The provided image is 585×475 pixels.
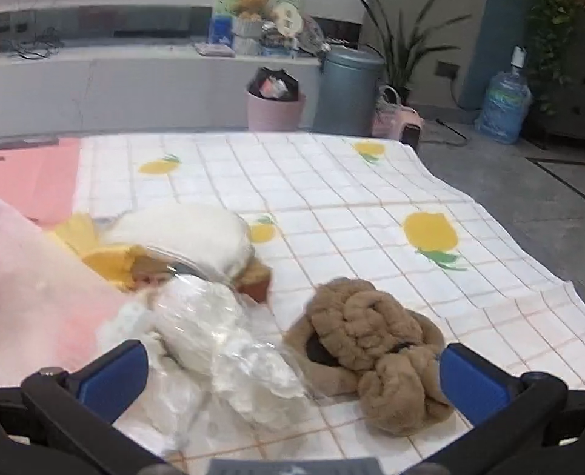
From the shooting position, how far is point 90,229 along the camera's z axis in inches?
14.07

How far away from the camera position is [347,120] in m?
1.77

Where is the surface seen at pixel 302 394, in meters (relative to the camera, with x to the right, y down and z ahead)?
(0.005, 0.086, 0.240)

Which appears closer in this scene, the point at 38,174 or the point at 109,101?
the point at 38,174

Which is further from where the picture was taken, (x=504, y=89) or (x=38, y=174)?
(x=504, y=89)

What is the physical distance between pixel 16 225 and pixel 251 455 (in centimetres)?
19.8

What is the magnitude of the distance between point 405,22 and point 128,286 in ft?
7.22

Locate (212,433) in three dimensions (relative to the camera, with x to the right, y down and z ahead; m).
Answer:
(-0.051, 0.123, 0.265)

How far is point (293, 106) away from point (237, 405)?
54.58 inches

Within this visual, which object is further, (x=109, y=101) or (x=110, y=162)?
(x=109, y=101)

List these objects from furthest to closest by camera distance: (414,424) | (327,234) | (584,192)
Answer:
1. (584,192)
2. (327,234)
3. (414,424)

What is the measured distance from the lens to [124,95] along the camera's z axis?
5.270ft

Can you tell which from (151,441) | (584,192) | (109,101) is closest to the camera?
(151,441)

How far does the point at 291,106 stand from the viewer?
151.2 cm

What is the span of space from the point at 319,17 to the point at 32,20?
50.87 inches

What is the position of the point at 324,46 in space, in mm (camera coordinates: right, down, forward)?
(140, -862, 1926)

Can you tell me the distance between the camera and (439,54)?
2267 mm

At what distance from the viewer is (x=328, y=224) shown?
49.9 cm

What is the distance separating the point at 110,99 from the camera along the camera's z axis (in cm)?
159.4

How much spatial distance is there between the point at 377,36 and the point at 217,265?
6.783 ft

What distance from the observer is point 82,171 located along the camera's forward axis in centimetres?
51.0

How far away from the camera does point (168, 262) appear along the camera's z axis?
321mm

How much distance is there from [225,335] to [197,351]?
0.02 m
